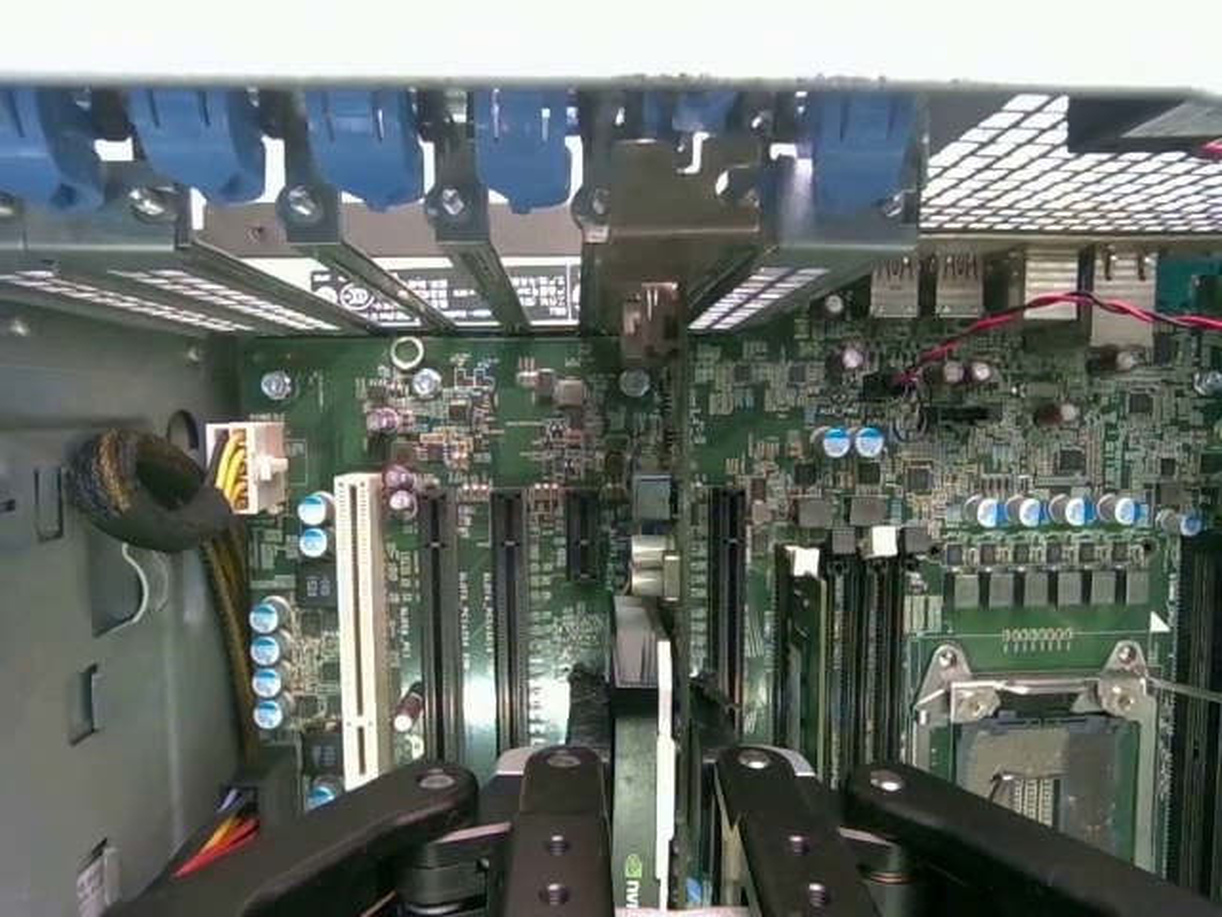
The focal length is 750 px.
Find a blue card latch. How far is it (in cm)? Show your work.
Location: (516, 142)
Opposite edges: (474, 150), (568, 150)
Size in the image = 568 - 474 = 94 px
Physical size: about 1.1 cm
Depth = focal length * physical size / size in the image = 750 * 1.1 / 94 = 8.8 cm
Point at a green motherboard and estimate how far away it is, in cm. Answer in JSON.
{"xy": [919, 476], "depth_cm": 21.8}
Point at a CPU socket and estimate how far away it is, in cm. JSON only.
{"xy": [1032, 746], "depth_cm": 22.3}
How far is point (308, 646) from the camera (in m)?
0.212
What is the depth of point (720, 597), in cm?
21.6
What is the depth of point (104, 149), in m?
0.096
